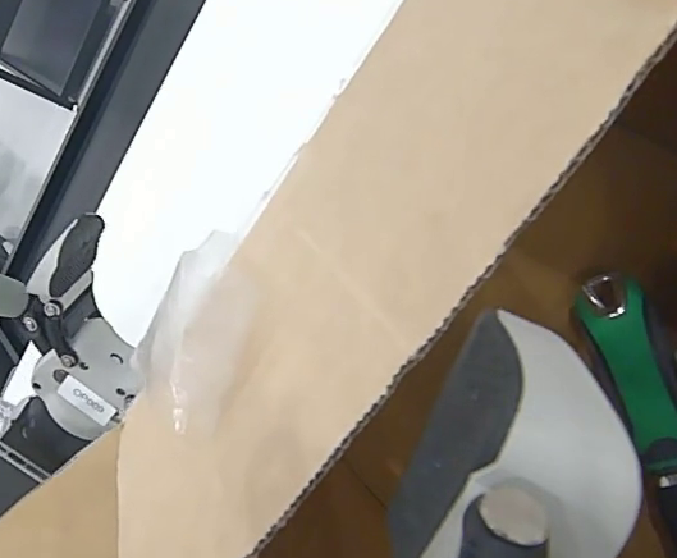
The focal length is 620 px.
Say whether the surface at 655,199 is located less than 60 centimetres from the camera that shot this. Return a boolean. True
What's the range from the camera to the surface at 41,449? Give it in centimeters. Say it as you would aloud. Thirty-four centimetres.
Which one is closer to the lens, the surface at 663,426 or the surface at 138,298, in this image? The surface at 663,426.
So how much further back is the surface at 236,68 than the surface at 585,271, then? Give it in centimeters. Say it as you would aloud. Seventeen centimetres.
